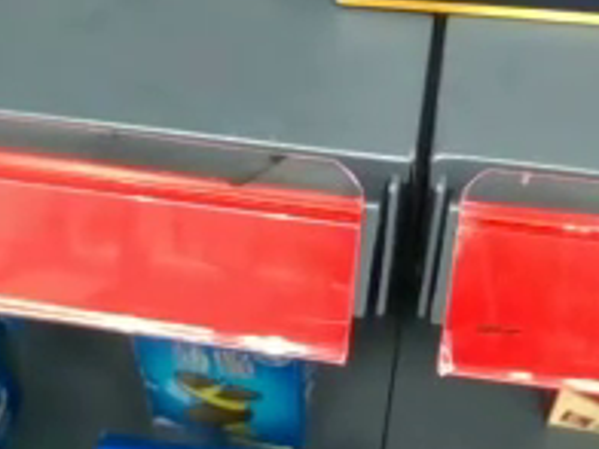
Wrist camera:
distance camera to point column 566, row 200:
0.22 m
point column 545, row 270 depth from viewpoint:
0.22 m
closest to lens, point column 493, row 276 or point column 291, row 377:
point column 493, row 276
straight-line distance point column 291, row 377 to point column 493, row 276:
0.36 m
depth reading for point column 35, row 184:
0.23 m
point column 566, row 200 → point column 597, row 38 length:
0.05 m
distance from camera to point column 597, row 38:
0.24 m
